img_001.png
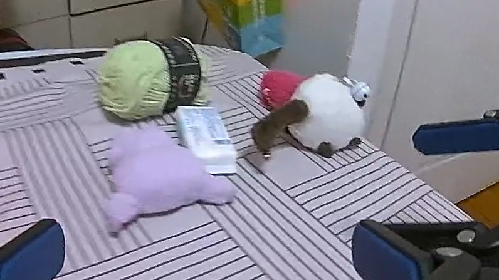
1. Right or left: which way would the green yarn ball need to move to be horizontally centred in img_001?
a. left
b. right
b
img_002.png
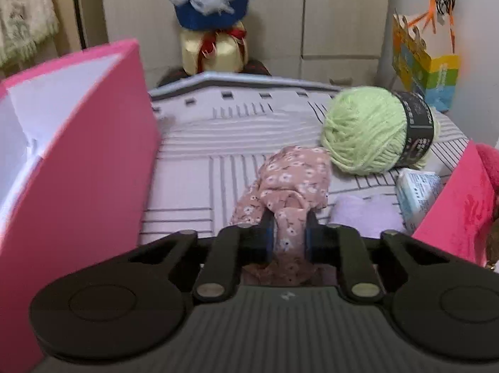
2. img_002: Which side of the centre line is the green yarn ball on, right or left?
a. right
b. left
a
